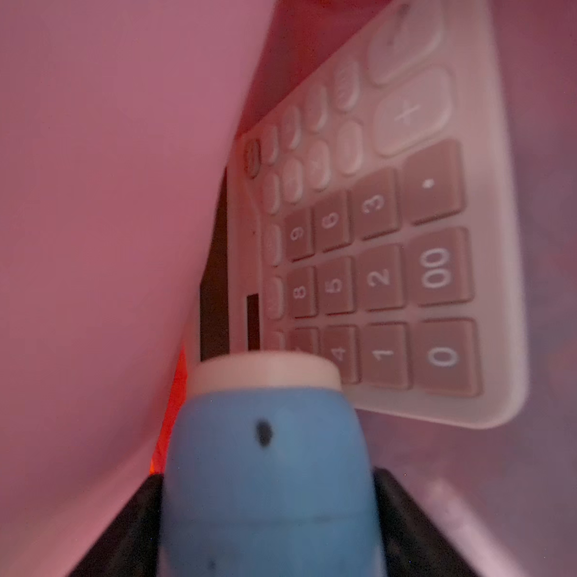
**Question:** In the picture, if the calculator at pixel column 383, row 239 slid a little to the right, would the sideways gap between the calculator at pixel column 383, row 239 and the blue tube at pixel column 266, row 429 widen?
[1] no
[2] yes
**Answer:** [2]

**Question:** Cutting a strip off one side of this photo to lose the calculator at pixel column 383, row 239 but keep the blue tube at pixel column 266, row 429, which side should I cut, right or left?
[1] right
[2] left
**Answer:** [1]

